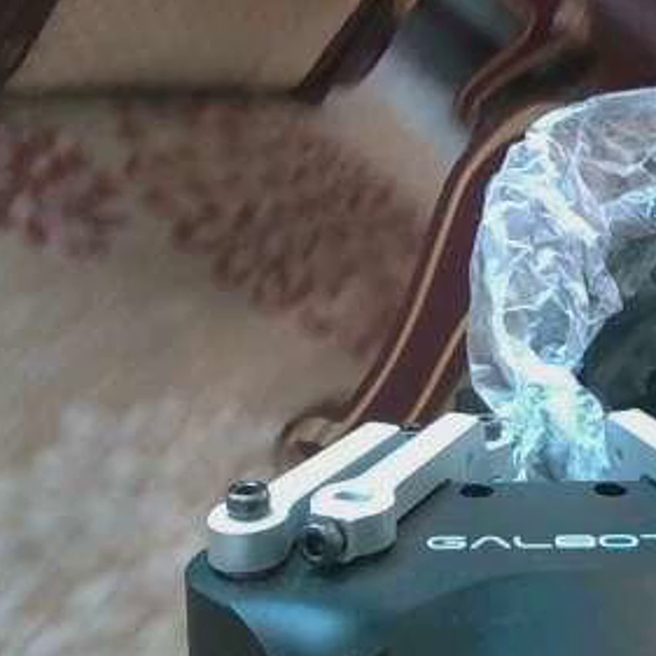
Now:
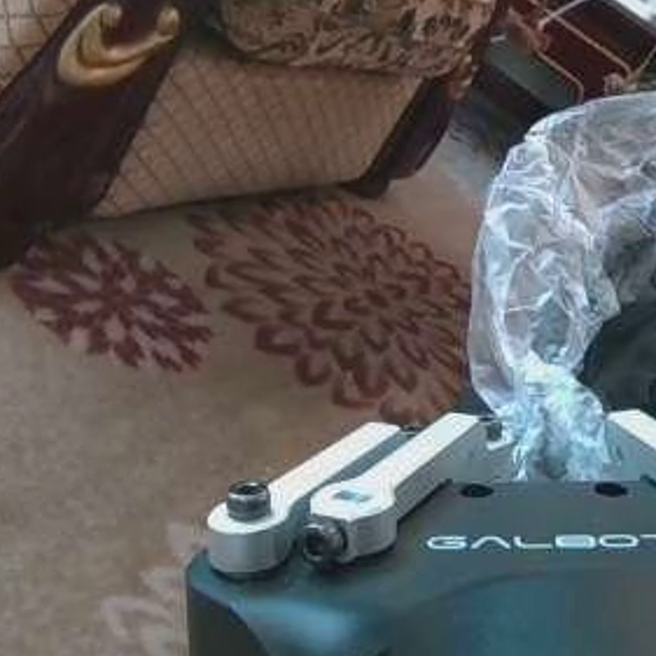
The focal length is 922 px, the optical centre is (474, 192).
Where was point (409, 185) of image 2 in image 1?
[349, 98]
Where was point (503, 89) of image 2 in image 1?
[451, 19]
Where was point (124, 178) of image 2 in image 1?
[43, 48]
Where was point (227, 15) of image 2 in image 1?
out of view
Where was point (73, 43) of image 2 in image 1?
out of view
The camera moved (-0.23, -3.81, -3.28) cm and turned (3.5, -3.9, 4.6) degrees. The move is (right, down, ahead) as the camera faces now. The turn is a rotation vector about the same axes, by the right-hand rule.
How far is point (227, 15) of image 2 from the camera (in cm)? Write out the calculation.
Same point in image 1: out of view, so can't triangulate
Depth by eye ≈ 93.1 cm
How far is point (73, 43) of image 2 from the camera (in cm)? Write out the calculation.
Same point in image 1: out of view, so can't triangulate
Depth by eye ≈ 78.7 cm
